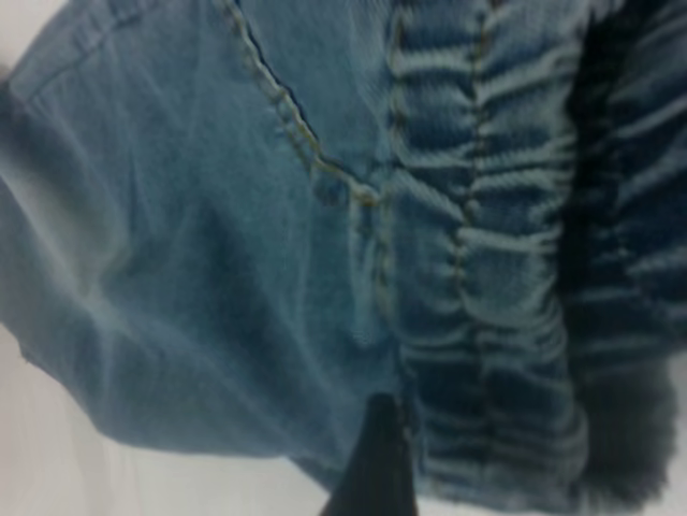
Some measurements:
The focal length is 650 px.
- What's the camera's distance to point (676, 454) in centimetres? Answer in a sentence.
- Measured from the camera, point (676, 454) is 17.0 centimetres away.
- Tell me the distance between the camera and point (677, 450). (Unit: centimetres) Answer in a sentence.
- The distance between the camera and point (677, 450) comes out to 16.9 centimetres.
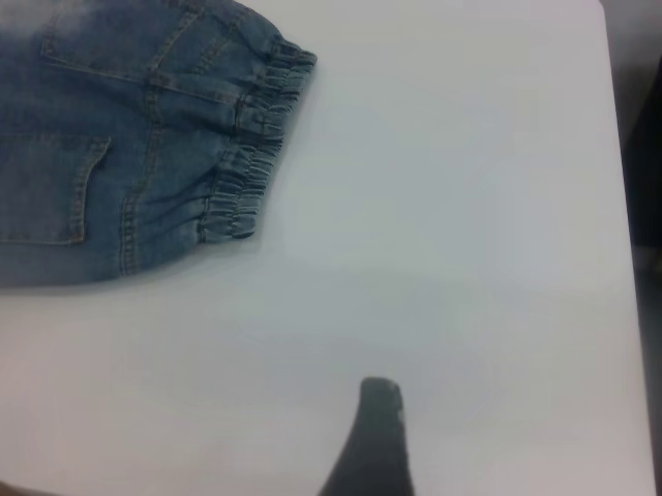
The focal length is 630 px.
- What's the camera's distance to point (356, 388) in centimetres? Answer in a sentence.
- Measured from the camera, point (356, 388) is 43.7 centimetres away.
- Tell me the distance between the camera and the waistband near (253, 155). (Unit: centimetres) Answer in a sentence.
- The distance between the camera and the waistband near (253, 155) comes out to 51.6 centimetres.
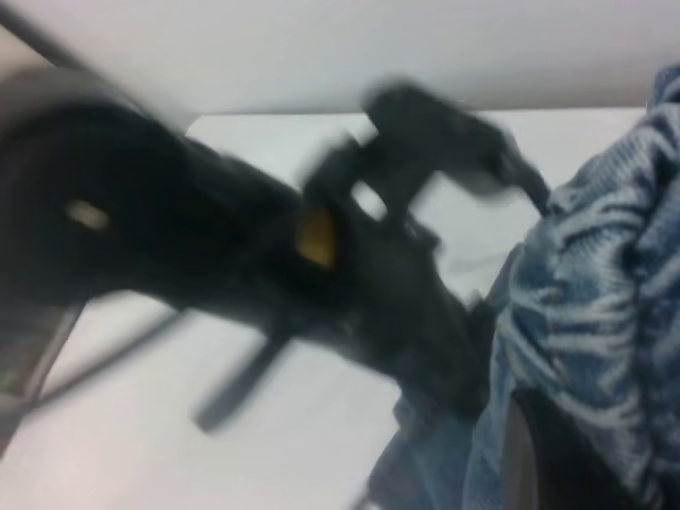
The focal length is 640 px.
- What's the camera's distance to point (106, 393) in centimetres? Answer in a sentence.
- Measured from the camera, point (106, 393) is 67.3 centimetres away.
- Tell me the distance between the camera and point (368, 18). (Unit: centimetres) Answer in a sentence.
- The distance between the camera and point (368, 18) comes out to 49.3 centimetres.
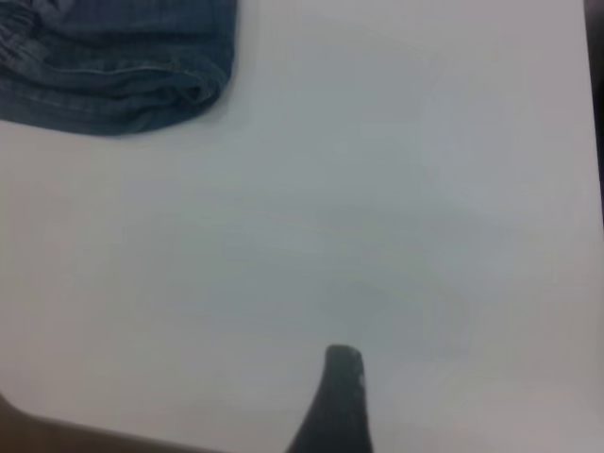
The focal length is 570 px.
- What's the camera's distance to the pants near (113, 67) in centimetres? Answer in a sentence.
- Measured from the camera, the pants near (113, 67) are 49.0 centimetres away.
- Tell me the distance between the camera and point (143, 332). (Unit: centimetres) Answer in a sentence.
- The distance between the camera and point (143, 332) comes out to 43.0 centimetres.
